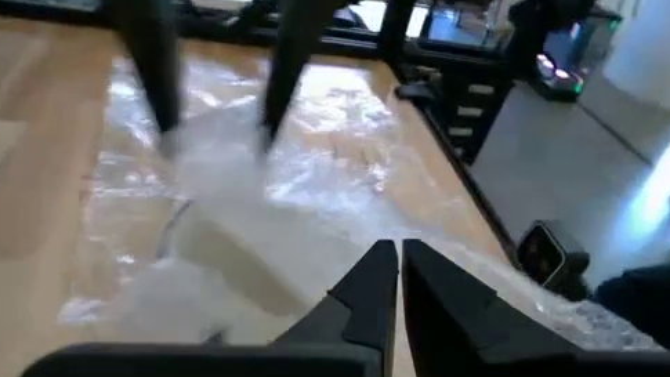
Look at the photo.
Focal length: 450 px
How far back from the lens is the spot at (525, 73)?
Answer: about 74.6 centimeters
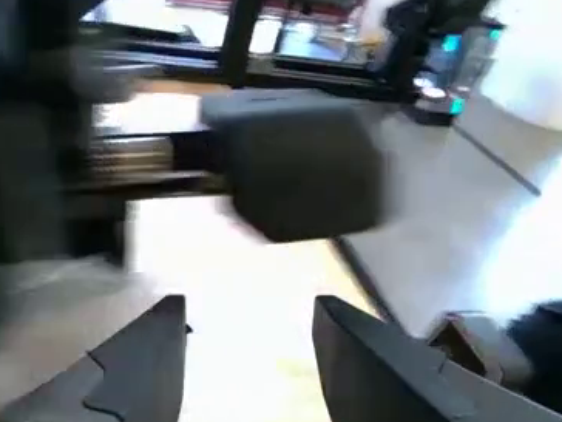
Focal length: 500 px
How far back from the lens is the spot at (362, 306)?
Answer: about 37.1 centimeters
